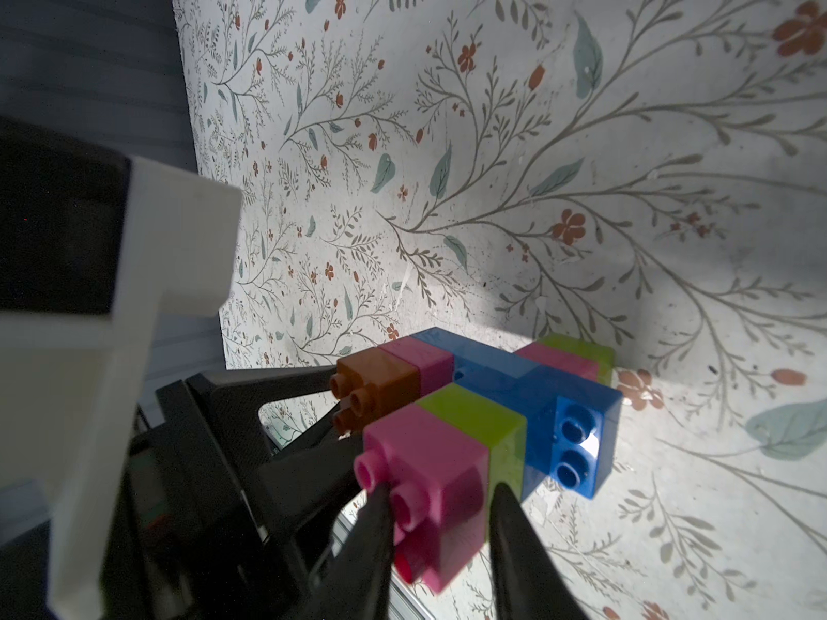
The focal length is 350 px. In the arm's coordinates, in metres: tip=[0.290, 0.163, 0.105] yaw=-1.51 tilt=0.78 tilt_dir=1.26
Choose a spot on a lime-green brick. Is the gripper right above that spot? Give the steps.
Lime-green brick: pixel (494, 424)
Going straight down, the gripper lands at: (449, 501)
Error right in the picture: about 0.002 m
Error up in the picture: about 0.015 m
Picture right, in the arm's axes = (cos(yaw), sin(yaw)) = (cos(-1.51), sin(-1.51)) = (0.061, -0.998)
Picture up, in the arm's axes = (-sin(yaw), cos(yaw)) = (0.998, 0.061)
Move = error right * picture right + error up * picture up = 0.002 * (0.061, -0.998) + 0.015 * (0.998, 0.061) = (0.015, -0.001) m
Goal = tip + move = (0.290, 0.163) + (0.015, -0.001) = (0.305, 0.162) m
Distance to move = sqrt(0.015^2 + (-0.001)^2) = 0.015 m
Lined up (within 0.02 m)? 0.015 < 0.02, so yes
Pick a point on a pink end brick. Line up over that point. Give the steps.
Pink end brick: pixel (418, 455)
Going straight down, the gripper lands at: (449, 501)
Error right in the picture: about -0.004 m
Error up in the picture: about 0.014 m
Picture right, in the arm's axes = (cos(yaw), sin(yaw)) = (cos(-1.51), sin(-1.51)) = (0.061, -0.998)
Picture up, in the arm's axes = (-sin(yaw), cos(yaw)) = (0.998, 0.061)
Move = error right * picture right + error up * picture up = -0.004 * (0.061, -0.998) + 0.014 * (0.998, 0.061) = (0.014, 0.005) m
Goal = tip + move = (0.290, 0.163) + (0.014, 0.005) = (0.304, 0.168) m
Distance to move = sqrt(0.014^2 + 0.005^2) = 0.015 m
Lined up before the move (within 0.02 m)? 0.015 < 0.02, so yes
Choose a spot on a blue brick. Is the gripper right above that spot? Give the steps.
Blue brick: pixel (570, 407)
Going straight down, the gripper lands at: (449, 501)
Error right in the picture: about 0.013 m
Error up in the picture: about 0.013 m
Picture right, in the arm's axes = (cos(yaw), sin(yaw)) = (cos(-1.51), sin(-1.51)) = (0.061, -0.998)
Picture up, in the arm's axes = (-sin(yaw), cos(yaw)) = (0.998, 0.061)
Move = error right * picture right + error up * picture up = 0.013 * (0.061, -0.998) + 0.013 * (0.998, 0.061) = (0.014, -0.012) m
Goal = tip + move = (0.290, 0.163) + (0.014, -0.012) = (0.304, 0.151) m
Distance to move = sqrt(0.014^2 + (-0.012)^2) = 0.018 m
Lined up (within 0.02 m)? 0.018 < 0.02, so yes
